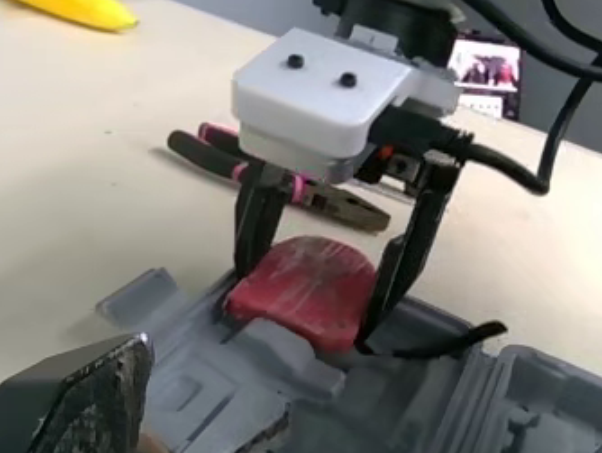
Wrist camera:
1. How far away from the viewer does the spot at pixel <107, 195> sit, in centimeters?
40.3 cm.
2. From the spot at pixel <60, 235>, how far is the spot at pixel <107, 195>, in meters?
0.054 m.
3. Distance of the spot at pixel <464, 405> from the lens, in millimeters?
275 mm.
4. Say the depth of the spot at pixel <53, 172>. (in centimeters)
41.5 cm.
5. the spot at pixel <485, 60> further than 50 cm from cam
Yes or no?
Yes.
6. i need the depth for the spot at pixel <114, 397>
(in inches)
3.4 in.
